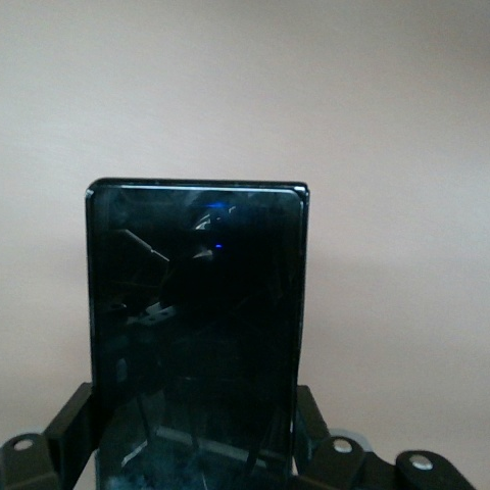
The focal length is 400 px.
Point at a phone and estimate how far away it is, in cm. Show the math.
Position in the image: (197, 260)
Endpoints: (91, 334), (300, 334)
Size in pixels = 300 - 91 = 209 px
Actual size ≈ 6.7 cm
Depth = focal length * actual size / size in pixels = 400 * 6.7 / 209 = 12.8 cm
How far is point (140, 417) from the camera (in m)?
0.131
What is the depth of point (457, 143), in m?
0.324
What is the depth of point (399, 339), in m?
0.340
